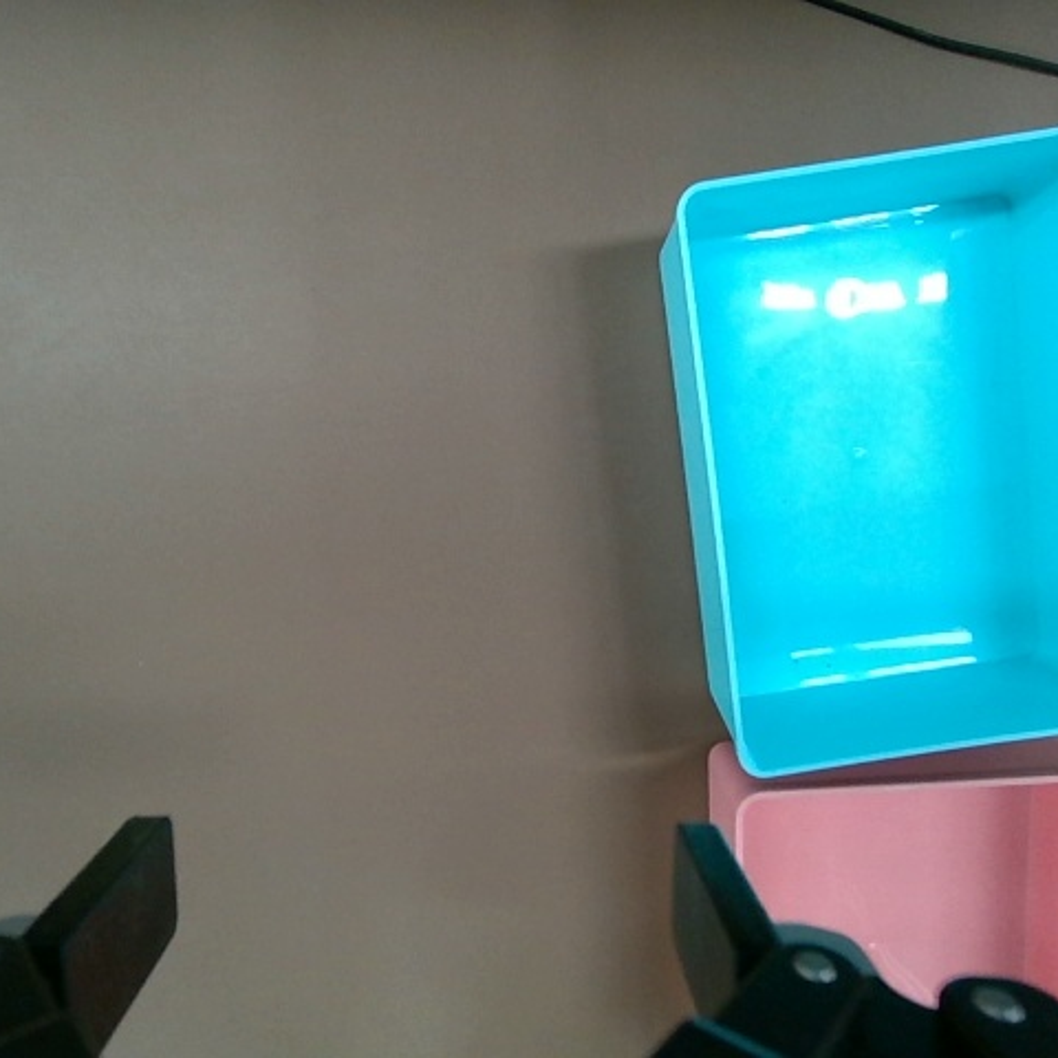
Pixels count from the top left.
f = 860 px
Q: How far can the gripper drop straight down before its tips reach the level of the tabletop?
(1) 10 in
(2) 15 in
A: 2
